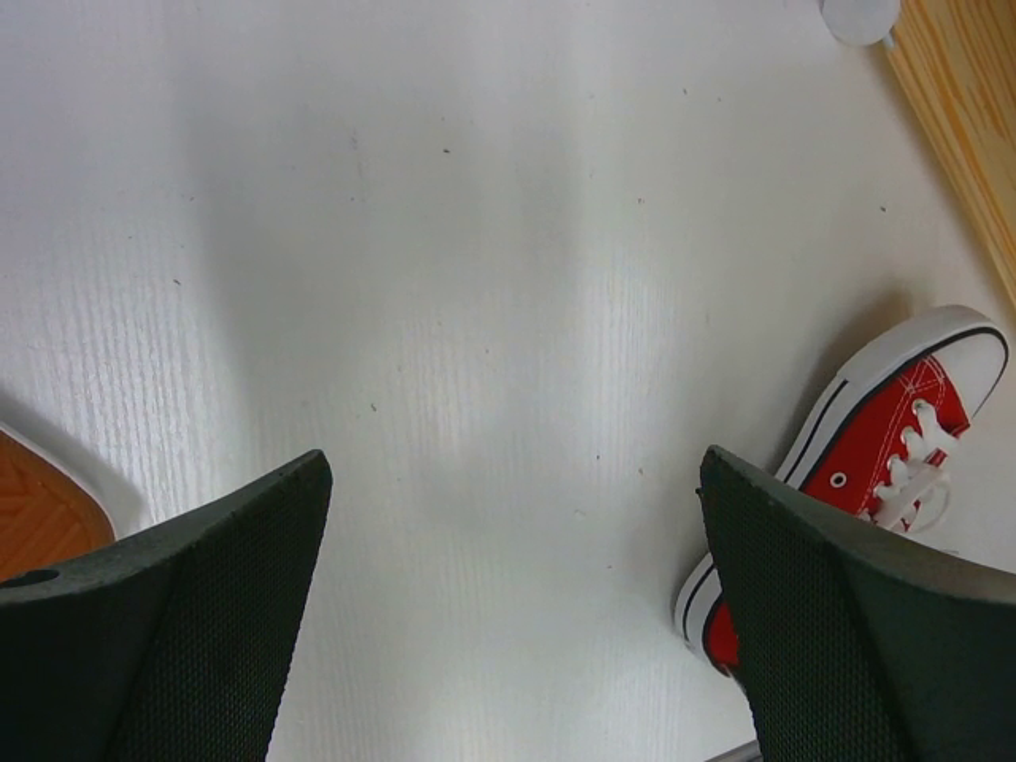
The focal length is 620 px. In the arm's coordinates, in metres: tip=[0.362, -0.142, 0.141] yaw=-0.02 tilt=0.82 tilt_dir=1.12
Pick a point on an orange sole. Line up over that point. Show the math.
Orange sole: pixel (54, 523)
Where the gripper would land: (389, 384)
Gap right in the image ≈ -0.119 m
Gap up in the image ≈ -0.034 m
Image right, in the arm's axes = (cos(yaw), sin(yaw)) = (cos(-0.02), sin(-0.02)) = (1.000, -0.020)
Image up, in the arm's axes = (-sin(yaw), cos(yaw)) = (0.020, 1.000)
Move = gap right × image right + gap up × image up = -0.119 × (1.000, -0.020) + (-0.034) × (0.020, 1.000) = (-0.120, -0.032) m
Target = tip + move = (0.362, -0.142) + (-0.120, -0.032) = (0.242, -0.174) m
Length of the move = √((-0.120)² + (-0.032)²) = 0.124 m
Already lined up (within 0.02 m)? 0.124 ≥ 0.02, so no
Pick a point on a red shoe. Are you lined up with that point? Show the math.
Red shoe: pixel (883, 427)
Where the gripper would land: (389, 384)
Gap right in the image ≈ 0.246 m
Gap up in the image ≈ -0.032 m
Image right, in the arm's axes = (cos(yaw), sin(yaw)) = (cos(-0.02), sin(-0.02)) = (1.000, -0.020)
Image up, in the arm's axes = (-sin(yaw), cos(yaw)) = (0.020, 1.000)
Move = gap right × image right + gap up × image up = 0.246 × (1.000, -0.020) + (-0.032) × (0.020, 1.000) = (0.245, -0.037) m
Target = tip + move = (0.362, -0.142) + (0.245, -0.037) = (0.607, -0.179) m
Length of the move = √(0.245² + (-0.037)²) = 0.248 m
Lined up (within 0.02 m)? 0.248 ≥ 0.02, so no
